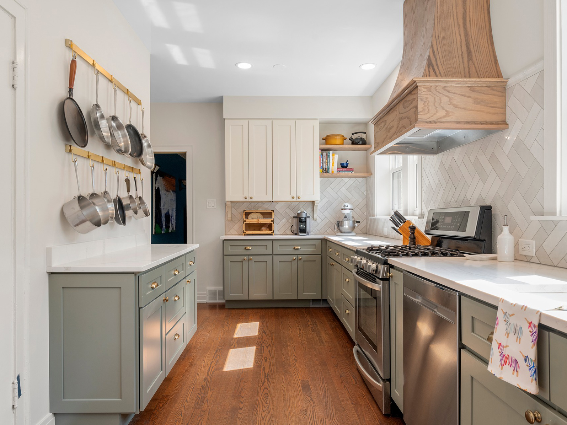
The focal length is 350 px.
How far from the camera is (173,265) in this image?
245 cm

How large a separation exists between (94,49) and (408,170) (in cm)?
299

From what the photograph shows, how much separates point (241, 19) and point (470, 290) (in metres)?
2.59

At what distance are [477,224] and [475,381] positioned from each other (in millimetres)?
1224

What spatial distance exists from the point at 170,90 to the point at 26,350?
3396mm

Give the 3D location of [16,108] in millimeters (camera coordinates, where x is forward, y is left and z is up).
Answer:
(1573, 1190, 462)

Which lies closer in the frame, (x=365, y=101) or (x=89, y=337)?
(x=89, y=337)

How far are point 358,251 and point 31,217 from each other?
1.95 meters

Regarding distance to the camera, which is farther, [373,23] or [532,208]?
[373,23]

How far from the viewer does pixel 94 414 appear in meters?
1.81

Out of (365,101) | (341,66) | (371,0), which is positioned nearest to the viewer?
(371,0)

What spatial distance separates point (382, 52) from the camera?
11.1ft

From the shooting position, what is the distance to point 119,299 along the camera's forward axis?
5.92 feet

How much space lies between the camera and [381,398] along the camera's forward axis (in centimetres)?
202

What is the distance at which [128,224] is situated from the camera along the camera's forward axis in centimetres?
281

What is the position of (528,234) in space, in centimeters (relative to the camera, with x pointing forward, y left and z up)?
(189, -130, -12)

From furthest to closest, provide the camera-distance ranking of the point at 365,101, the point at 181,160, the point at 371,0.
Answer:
1. the point at 181,160
2. the point at 365,101
3. the point at 371,0

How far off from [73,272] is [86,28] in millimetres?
1500

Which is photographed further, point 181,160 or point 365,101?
point 181,160

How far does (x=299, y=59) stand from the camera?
11.5 feet

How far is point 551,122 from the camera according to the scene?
1676 millimetres

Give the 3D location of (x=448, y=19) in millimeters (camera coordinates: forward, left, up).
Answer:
(2126, -981, 1147)

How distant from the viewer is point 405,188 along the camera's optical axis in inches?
149
